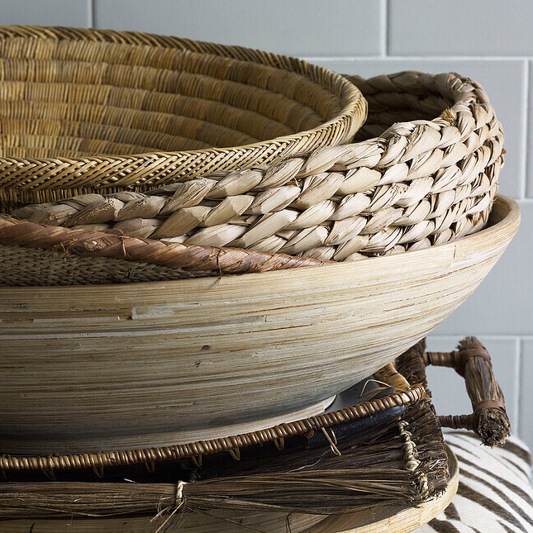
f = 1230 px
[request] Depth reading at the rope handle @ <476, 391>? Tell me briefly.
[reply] The estimated depth of the rope handle @ <476, 391> from the camera is 0.768 metres.
